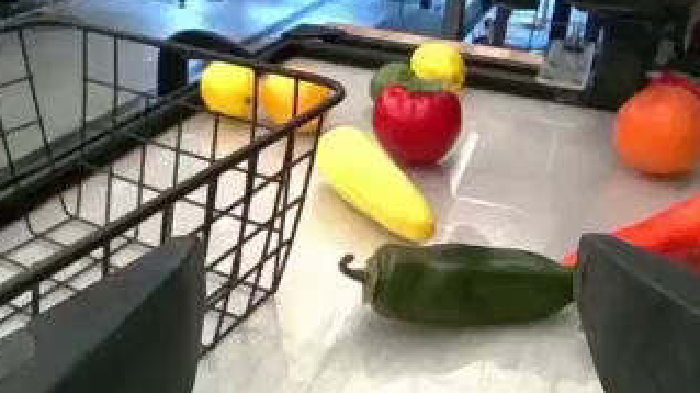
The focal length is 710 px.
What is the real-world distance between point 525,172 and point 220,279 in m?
0.280

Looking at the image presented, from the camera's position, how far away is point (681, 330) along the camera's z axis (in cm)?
8.1

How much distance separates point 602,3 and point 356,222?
0.240 meters

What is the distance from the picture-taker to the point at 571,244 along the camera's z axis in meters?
0.481

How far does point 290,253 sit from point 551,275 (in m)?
0.157

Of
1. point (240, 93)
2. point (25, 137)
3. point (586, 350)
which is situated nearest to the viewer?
point (586, 350)

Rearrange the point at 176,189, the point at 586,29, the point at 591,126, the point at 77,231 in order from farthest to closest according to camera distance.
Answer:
the point at 586,29, the point at 591,126, the point at 77,231, the point at 176,189

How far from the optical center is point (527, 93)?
29.34 inches

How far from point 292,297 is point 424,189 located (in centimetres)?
16.9

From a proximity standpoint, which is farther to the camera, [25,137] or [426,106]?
[25,137]

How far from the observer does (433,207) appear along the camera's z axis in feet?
1.685

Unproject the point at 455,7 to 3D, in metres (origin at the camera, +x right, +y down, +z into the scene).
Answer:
(0.314, -0.567, 2.110)

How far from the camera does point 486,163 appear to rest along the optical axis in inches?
23.06

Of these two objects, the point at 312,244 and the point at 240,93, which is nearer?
the point at 312,244

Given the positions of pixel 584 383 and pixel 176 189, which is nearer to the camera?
pixel 176 189

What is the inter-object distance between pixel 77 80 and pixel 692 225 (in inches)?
112.74

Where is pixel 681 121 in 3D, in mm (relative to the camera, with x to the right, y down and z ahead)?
(253, -58, 547)

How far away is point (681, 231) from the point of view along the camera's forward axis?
439 millimetres

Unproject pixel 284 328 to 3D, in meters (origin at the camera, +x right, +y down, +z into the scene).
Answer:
(-0.035, 0.069, 0.383)

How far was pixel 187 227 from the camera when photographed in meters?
0.464

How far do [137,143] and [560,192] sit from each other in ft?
1.096

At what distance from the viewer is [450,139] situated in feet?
1.835

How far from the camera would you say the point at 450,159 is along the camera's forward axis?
590 millimetres
